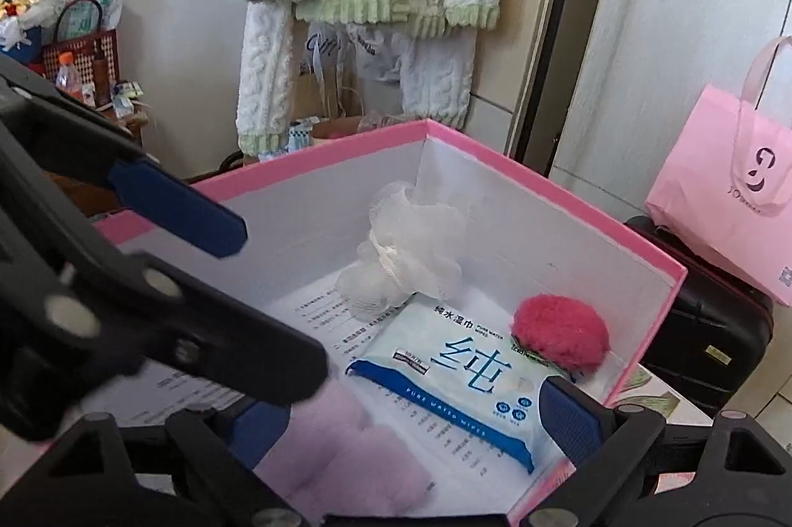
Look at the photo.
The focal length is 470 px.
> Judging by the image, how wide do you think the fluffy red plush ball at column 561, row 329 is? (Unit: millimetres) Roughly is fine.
40 millimetres
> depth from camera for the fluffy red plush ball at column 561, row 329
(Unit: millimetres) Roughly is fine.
269 millimetres
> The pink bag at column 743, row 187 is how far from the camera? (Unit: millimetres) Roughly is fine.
612 millimetres
